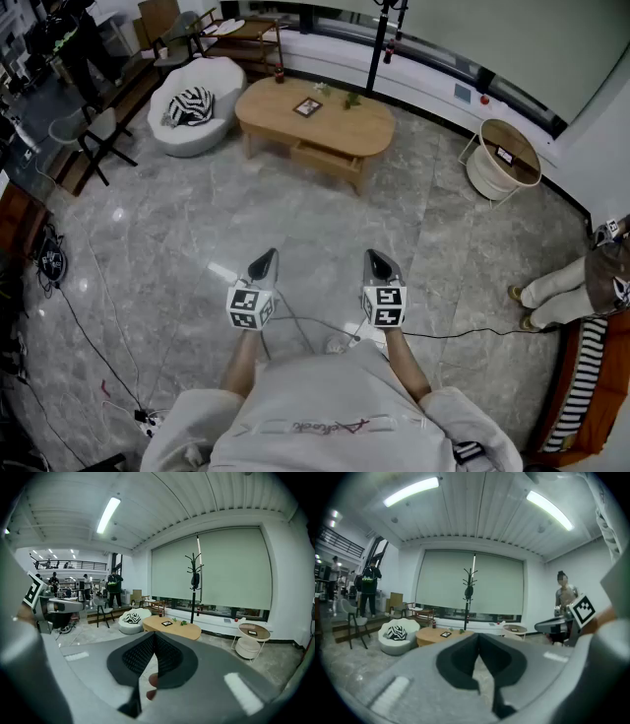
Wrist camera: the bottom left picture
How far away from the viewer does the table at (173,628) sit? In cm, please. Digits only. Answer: 98.9
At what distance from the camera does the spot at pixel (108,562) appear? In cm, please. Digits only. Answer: 563.5
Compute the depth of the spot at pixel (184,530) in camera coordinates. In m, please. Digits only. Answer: 1.471
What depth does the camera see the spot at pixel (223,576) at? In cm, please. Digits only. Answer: 121.8
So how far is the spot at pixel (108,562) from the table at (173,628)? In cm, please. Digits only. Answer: 728.6
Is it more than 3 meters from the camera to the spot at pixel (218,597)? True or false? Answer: False
